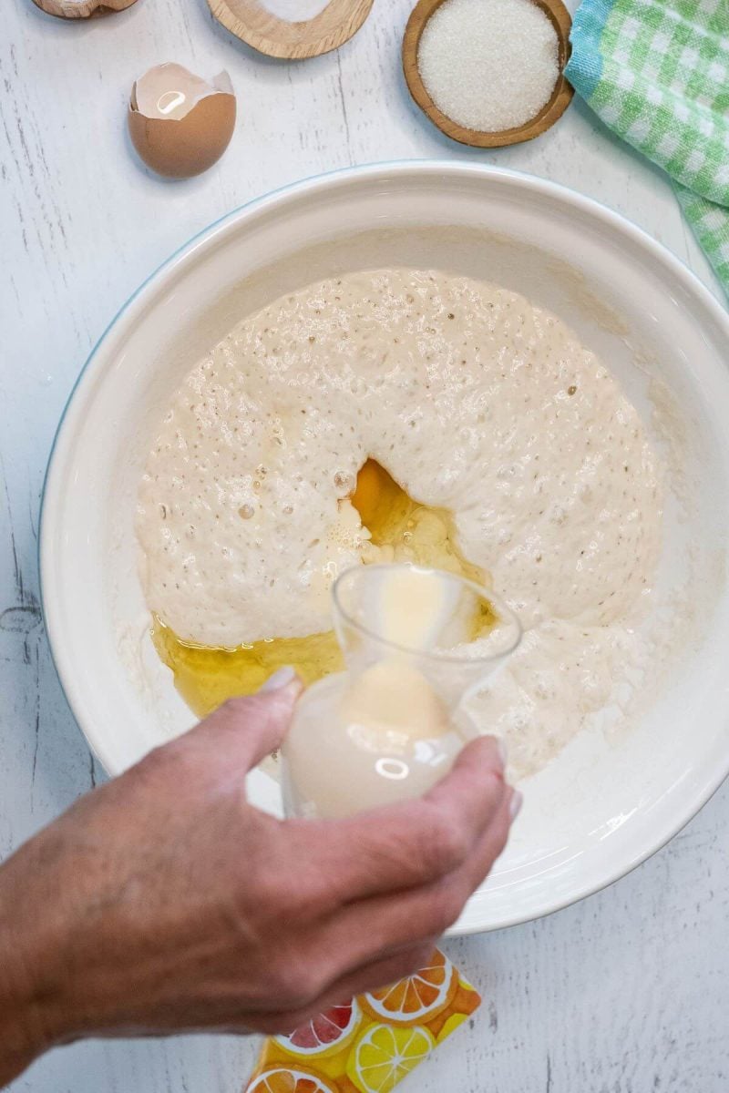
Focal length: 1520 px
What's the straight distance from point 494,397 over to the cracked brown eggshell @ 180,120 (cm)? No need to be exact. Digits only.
18

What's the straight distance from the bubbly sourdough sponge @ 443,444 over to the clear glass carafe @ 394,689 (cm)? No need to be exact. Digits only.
21

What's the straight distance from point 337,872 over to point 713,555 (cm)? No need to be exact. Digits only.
29

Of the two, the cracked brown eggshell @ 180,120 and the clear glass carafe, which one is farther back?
cracked brown eggshell

